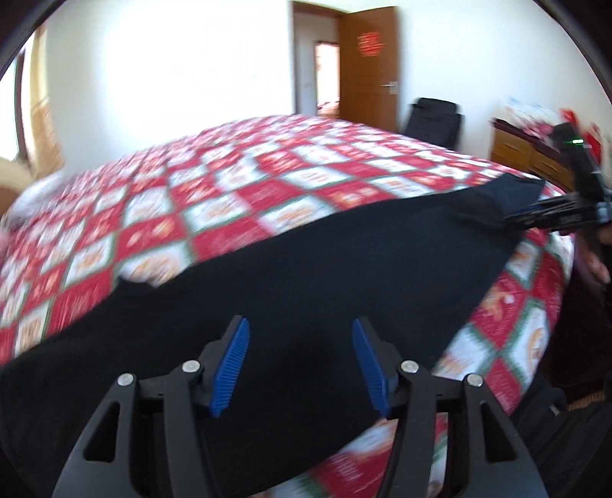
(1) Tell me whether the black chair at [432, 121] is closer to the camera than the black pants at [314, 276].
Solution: No.
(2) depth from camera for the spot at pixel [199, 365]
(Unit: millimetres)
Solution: About 72 millimetres.
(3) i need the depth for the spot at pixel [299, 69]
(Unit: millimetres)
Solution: About 3227 millimetres.
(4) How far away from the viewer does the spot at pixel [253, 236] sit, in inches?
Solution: About 9.6 inches.
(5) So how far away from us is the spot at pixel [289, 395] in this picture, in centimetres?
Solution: About 11.4 centimetres.
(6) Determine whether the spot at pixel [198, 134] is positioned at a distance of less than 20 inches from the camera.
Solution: No.
